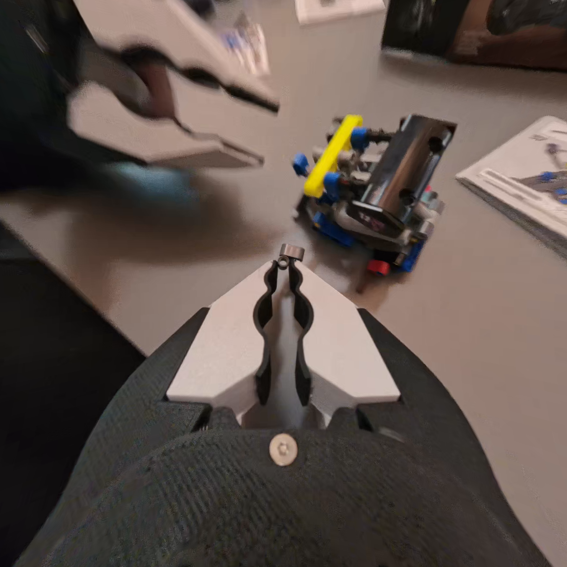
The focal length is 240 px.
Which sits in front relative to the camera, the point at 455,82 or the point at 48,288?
The point at 48,288, it seems.
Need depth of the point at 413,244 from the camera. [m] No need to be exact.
Its depth is about 0.15m.
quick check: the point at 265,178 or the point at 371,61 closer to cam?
The point at 265,178 is closer.
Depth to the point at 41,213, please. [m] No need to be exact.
Around 0.23m.
